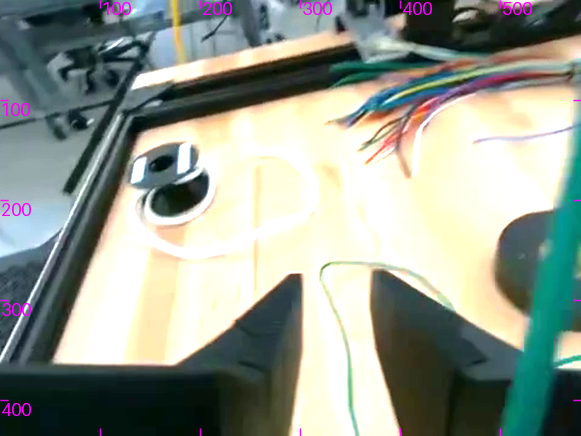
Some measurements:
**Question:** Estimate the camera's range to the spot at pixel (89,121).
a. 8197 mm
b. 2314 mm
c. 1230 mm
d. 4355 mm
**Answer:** b.

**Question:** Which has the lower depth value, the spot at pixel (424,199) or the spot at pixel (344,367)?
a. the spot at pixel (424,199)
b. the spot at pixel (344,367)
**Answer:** b.

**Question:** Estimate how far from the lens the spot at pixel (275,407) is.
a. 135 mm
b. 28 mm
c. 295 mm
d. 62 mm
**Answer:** d.

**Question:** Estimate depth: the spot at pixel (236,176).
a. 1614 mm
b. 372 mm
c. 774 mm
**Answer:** b.

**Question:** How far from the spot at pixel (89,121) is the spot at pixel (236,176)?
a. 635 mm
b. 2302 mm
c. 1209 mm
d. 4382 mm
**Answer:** b.

